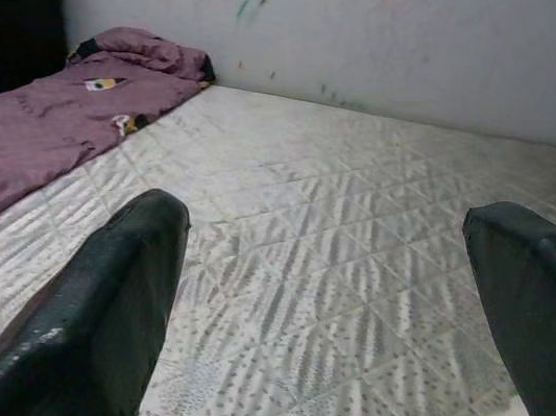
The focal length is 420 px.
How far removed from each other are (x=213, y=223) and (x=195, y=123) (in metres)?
0.50

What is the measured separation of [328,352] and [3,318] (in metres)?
0.45

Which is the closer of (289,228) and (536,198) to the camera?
(289,228)

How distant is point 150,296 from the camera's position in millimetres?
79

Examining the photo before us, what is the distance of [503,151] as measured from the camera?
1.29 m

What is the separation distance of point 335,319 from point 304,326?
0.172ft

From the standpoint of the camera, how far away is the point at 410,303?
0.70m

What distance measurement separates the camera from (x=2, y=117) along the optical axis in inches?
43.78

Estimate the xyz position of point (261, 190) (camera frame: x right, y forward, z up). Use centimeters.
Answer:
(-3.7, 95.4, 4.0)

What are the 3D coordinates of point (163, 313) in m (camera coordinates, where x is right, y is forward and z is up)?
(-0.023, 0.087, -0.021)

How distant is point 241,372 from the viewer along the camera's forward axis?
563 millimetres

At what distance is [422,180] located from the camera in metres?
1.08

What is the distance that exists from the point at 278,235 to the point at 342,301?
19.5cm

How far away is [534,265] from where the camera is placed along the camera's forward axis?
0.238 feet

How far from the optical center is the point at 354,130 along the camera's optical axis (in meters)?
1.32

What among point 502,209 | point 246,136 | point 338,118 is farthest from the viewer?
point 338,118

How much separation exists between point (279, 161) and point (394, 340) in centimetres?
58.1

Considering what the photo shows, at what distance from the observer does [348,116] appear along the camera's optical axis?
1.42m

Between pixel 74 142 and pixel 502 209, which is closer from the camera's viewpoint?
pixel 502 209

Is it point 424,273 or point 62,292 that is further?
point 424,273

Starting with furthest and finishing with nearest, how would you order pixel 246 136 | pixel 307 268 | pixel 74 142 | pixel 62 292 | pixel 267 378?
pixel 246 136 > pixel 74 142 > pixel 307 268 > pixel 267 378 > pixel 62 292

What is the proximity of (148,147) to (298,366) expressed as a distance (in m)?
0.72

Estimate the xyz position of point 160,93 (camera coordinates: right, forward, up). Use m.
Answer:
(-0.365, 1.328, 0.356)
